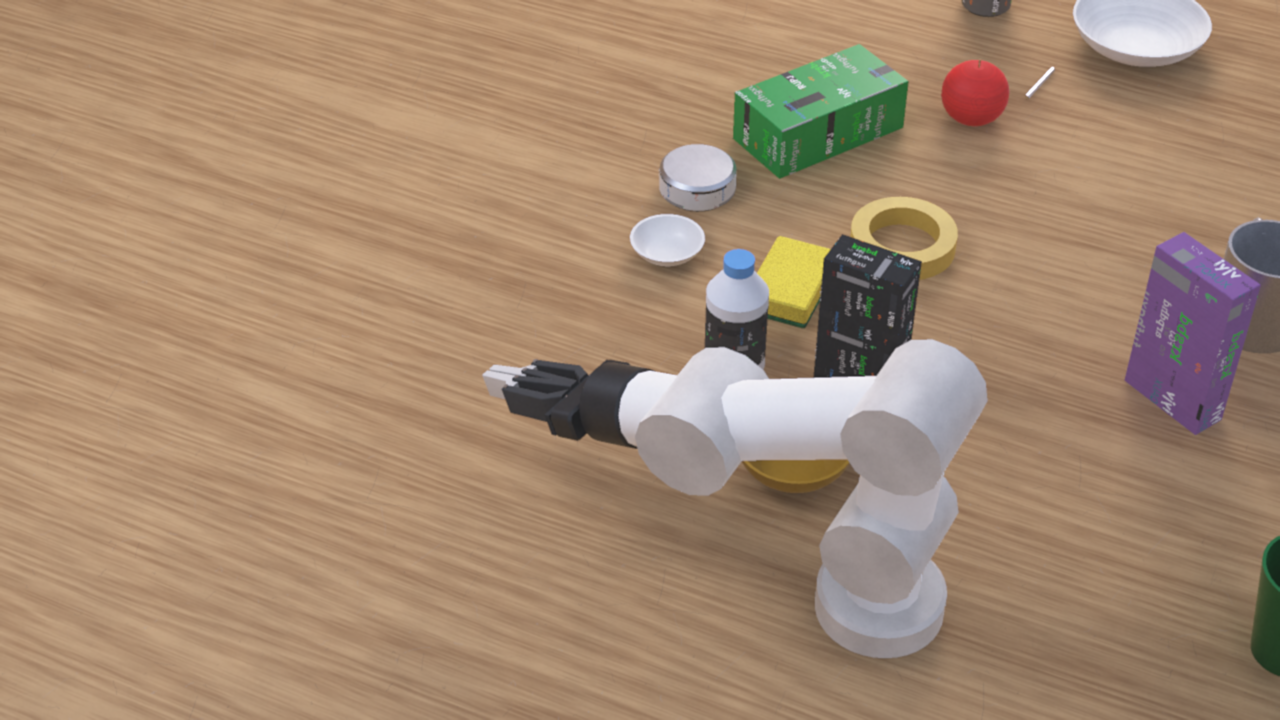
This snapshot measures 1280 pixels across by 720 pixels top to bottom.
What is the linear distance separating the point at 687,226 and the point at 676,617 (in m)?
0.529

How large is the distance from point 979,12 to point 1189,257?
70.1 centimetres

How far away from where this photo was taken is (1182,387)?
185.3 centimetres

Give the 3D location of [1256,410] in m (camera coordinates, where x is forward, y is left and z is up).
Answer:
(1.892, -0.606, -0.050)

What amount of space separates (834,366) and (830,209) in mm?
309

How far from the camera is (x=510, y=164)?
2.183 m

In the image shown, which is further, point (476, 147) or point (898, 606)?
point (476, 147)

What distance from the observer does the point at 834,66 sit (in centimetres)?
221.0

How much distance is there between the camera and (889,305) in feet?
5.848

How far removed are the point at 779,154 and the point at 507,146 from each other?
0.315 m

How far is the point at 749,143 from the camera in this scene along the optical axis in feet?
7.182

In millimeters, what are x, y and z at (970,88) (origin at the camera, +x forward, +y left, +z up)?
(2188, -376, 309)

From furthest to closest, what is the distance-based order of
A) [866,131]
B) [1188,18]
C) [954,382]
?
[1188,18] > [866,131] > [954,382]

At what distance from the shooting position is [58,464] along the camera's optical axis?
183.6 centimetres

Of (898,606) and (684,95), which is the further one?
(684,95)

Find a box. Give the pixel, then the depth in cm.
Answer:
(863, 308), 180.1 cm

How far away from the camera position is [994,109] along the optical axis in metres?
2.198

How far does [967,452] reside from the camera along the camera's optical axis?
1849 millimetres
